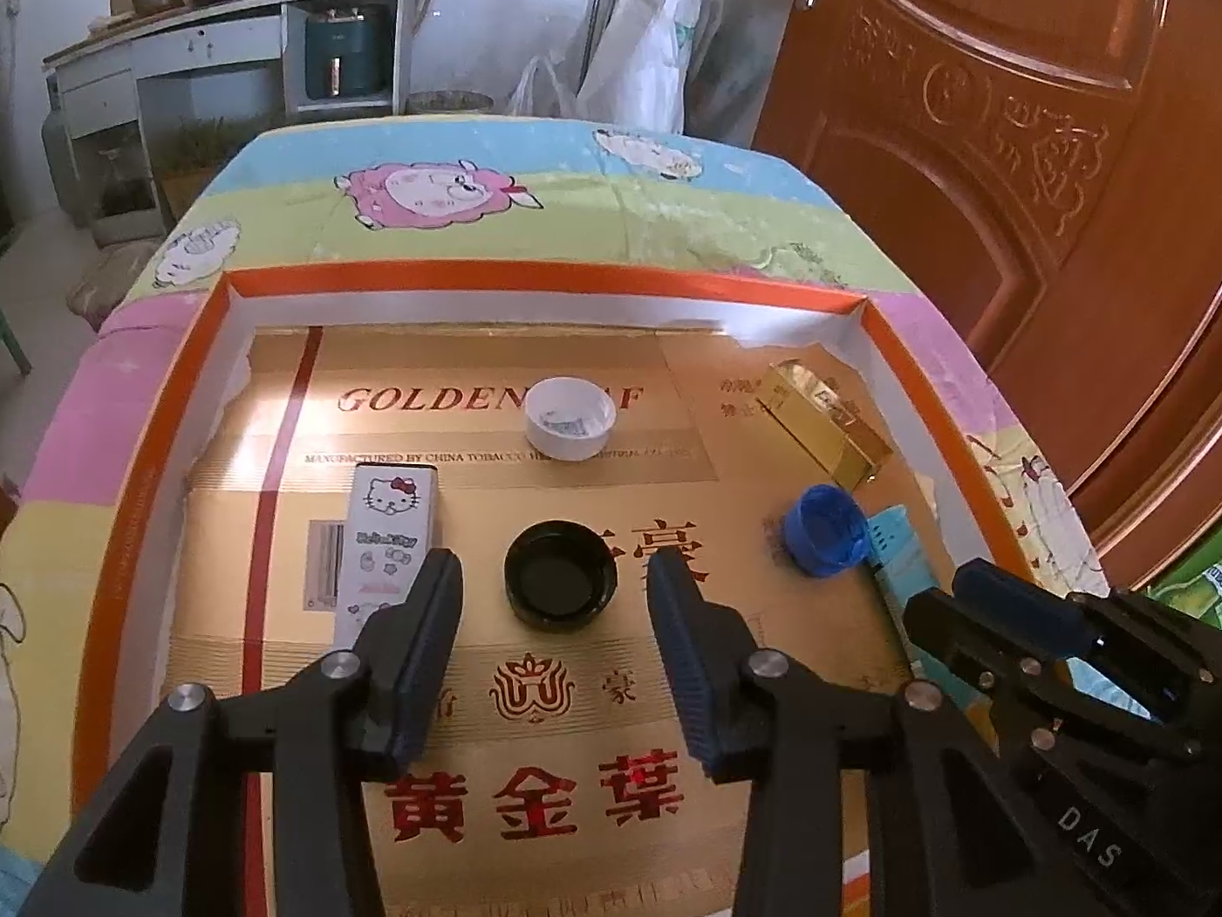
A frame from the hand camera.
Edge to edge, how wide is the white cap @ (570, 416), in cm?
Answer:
Approximately 3.0 cm.
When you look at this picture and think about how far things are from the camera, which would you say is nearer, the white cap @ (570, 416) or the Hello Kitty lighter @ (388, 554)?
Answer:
The Hello Kitty lighter.
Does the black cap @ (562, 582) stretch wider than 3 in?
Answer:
No.
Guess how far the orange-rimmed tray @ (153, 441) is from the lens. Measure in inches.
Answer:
Approximately 5.2 in.
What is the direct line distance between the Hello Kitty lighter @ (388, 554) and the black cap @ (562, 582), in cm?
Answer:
Approximately 4.7 cm.
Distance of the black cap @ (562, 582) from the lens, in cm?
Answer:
Approximately 14.0 cm.
